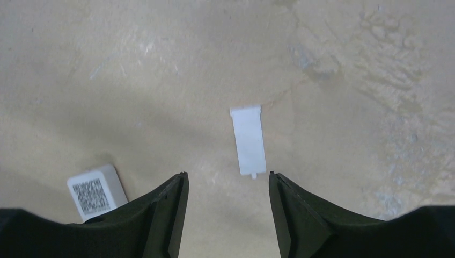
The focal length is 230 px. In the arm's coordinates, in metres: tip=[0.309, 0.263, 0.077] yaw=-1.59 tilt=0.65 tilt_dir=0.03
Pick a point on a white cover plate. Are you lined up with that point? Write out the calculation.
White cover plate: pixel (248, 141)
Going straight down, the gripper lands at: (232, 150)
Error right in the picture ≈ 0.015 m
Error up in the picture ≈ 0.008 m
Picture right, in the arm's axes = (cos(yaw), sin(yaw)) = (cos(-1.59), sin(-1.59)) = (-0.019, -1.000)
Picture up, in the arm's axes = (-sin(yaw), cos(yaw)) = (1.000, -0.019)
Move = error right * picture right + error up * picture up = 0.015 * (-0.019, -1.000) + 0.008 * (1.000, -0.019) = (0.008, -0.015) m
New position = tip + move = (0.309, 0.263) + (0.008, -0.015) = (0.317, 0.248) m
Distance to move = sqrt(0.008^2 + (-0.015)^2) = 0.017 m
Lined up (within 0.02 m)? 0.017 < 0.02, so yes
